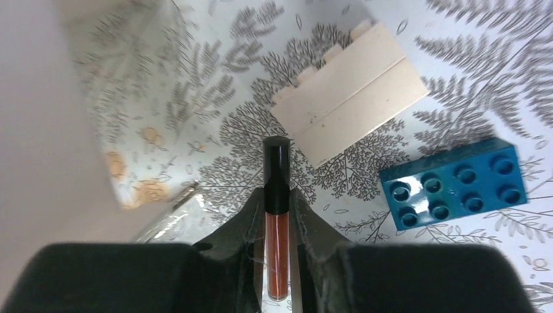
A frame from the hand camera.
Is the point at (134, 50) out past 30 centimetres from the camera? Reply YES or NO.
NO

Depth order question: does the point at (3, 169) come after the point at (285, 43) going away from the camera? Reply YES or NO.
YES

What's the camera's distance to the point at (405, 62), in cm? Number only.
12.3

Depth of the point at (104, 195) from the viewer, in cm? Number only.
22.9

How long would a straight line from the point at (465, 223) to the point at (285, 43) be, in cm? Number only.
15.0

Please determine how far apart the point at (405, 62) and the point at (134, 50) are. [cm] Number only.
16.6

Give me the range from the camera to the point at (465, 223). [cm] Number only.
16.7

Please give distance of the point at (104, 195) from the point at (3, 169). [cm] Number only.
10.7

